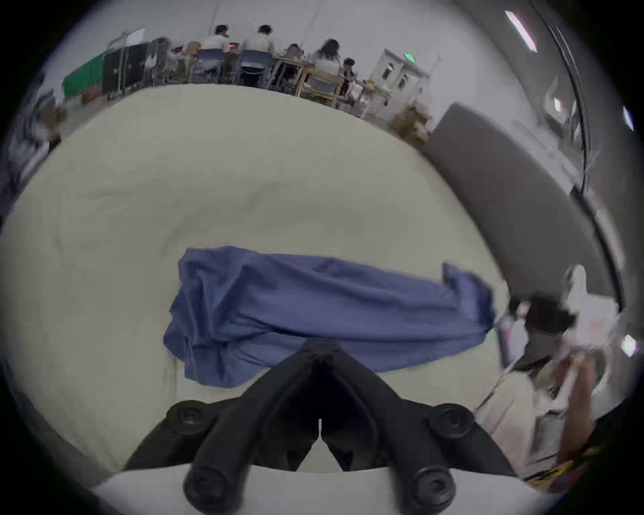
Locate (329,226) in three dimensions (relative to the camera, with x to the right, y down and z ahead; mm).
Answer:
(12, -51, 302)

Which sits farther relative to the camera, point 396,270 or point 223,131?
point 223,131

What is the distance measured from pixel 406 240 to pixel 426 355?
0.226 m

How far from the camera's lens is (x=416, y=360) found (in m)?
0.217

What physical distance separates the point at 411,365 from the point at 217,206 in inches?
13.93

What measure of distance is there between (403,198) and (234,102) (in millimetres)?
745

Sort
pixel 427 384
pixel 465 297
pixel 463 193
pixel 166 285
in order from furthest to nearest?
pixel 463 193 → pixel 465 297 → pixel 427 384 → pixel 166 285

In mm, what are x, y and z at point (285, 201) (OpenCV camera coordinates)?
(-59, -93, 299)

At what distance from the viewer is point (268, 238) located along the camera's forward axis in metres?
0.247

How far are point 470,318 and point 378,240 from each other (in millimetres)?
278

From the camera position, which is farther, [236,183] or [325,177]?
[325,177]

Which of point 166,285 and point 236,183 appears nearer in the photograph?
point 166,285

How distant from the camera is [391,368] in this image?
20.7 cm

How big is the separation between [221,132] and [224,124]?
2.35 inches

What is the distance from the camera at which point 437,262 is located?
371 mm

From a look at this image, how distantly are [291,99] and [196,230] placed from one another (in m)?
1.014

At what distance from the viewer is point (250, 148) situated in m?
0.359

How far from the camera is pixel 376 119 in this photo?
4307 millimetres

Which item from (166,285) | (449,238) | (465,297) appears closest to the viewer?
(166,285)

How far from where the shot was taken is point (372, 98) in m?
2.312

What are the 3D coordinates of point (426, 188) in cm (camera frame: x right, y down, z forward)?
(39.1, -26.2, 61.1)

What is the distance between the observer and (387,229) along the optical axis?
357mm

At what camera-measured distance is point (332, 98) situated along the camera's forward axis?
2.076m
